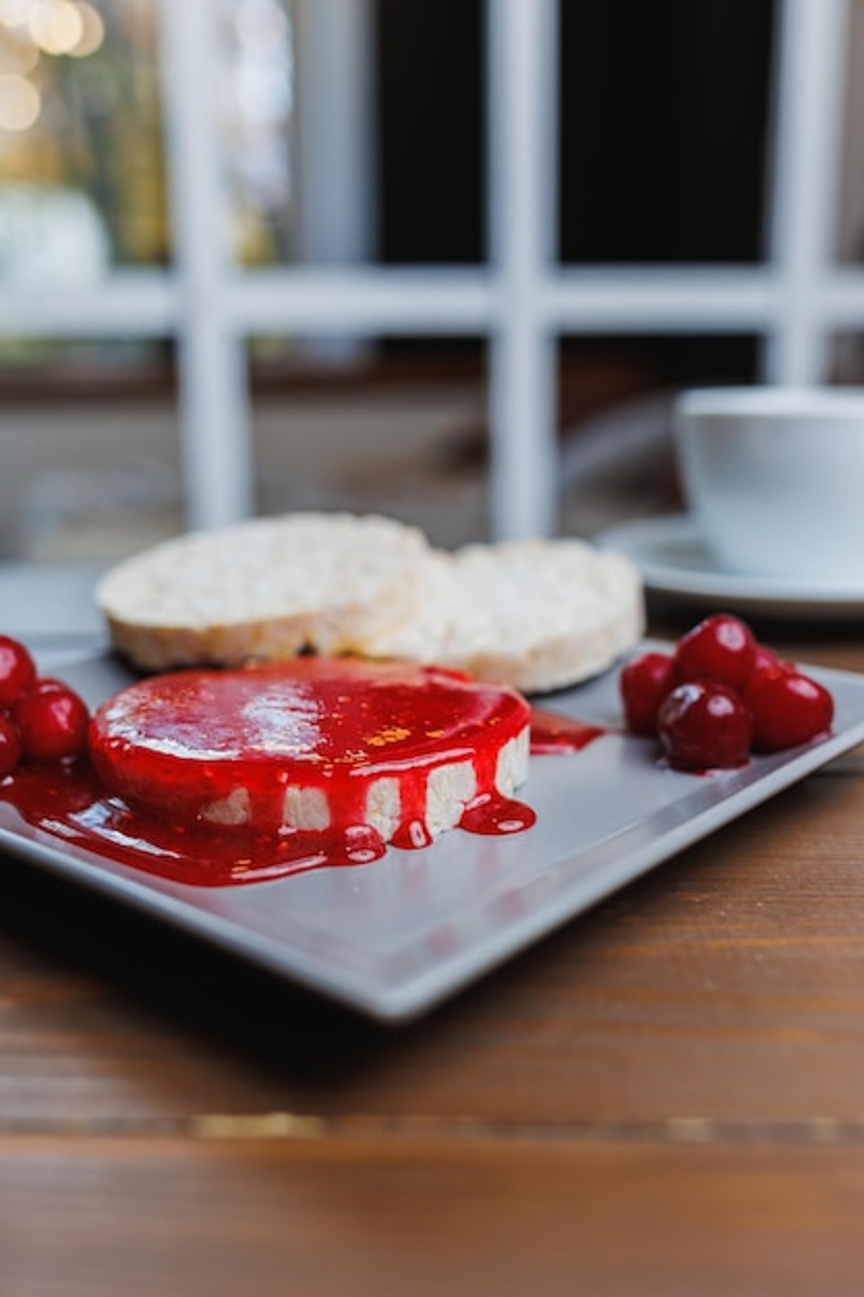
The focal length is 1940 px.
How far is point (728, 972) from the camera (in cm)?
34.3
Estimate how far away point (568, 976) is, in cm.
34.1
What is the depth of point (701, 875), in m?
0.378
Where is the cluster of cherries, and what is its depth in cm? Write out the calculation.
Position in the image: (722, 699)
Opposite edges: (620, 690), (831, 707)
Size in pixels = √((831 − 620)² + (707 − 690)²) = 212 px
Physical size ≈ 4.6 cm
Distance from the camera = focal length × physical size / size in pixels = 1940 × 4.6 / 212 = 42.1 cm
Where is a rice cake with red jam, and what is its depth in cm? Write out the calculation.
Position in the image: (318, 753)
Opposite edges: (90, 744), (525, 761)
Size in pixels = √((525 − 90)² + (761 − 744)²) = 435 px
Physical size ≈ 8.4 cm
Distance from the camera = focal length × physical size / size in pixels = 1940 × 8.4 / 435 = 37.5 cm
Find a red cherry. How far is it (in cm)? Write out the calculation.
Position in the image: (705, 726)
Opposite edges: (664, 703), (749, 751)
Size in pixels = √((749 − 664)² + (751 − 703)²) = 98 px
Physical size ≈ 2.1 cm
Distance from the camera = focal length × physical size / size in pixels = 1940 × 2.1 / 98 = 41.6 cm
